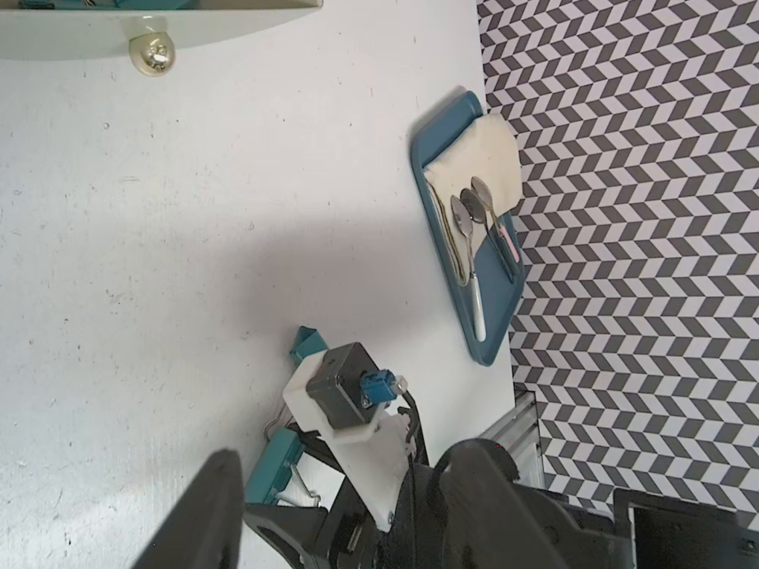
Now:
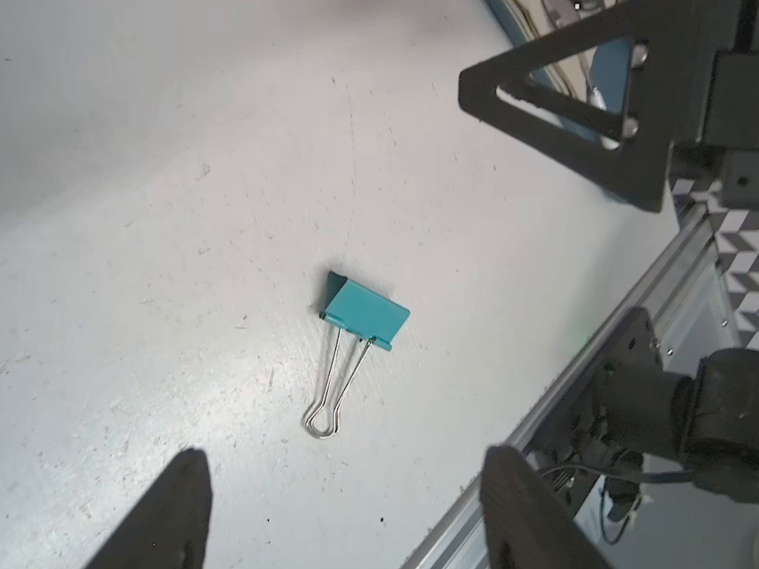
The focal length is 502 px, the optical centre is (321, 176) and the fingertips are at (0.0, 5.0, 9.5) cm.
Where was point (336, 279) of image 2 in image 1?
[306, 330]
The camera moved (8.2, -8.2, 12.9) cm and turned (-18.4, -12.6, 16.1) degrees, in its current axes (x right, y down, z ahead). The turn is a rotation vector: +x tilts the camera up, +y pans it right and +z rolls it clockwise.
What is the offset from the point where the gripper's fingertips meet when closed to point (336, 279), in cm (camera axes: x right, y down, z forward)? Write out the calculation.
In image 1: (306, 330)
Lens distortion: small
With the camera's turn undone = (306, 330) rotated by (18.4, 12.6, -16.1) degrees = (436, 150)
Shift in y = 150 - 279 = -129 px
Pixels from centre = 150 - 176 = -26 px
Depth = (focal length · move down - pixels from centre · move ahead) / shift = (502 · (-8.2) - (-26) · 12.9) / (-129) = (-4116.4 - (-335.4)) / (-129) = -3781 / (-129) = 29.3 cm
Right of the camera ≈ 0.9 cm
Down from the camera ≈ 5.6 cm
Offset = (right, down, depth) - fingertips = (0.9, 5.6, 29.3) - (0.0, 5.0, 9.5) = (0.9, 0.6, 19.8) cm
Would the fingertips close on that exact spot? no
